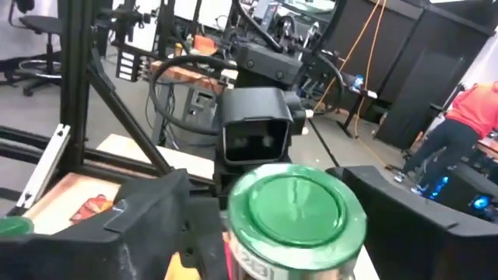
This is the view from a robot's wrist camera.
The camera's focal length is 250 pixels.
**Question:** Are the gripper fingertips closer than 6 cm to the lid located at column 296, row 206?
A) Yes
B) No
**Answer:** A) Yes

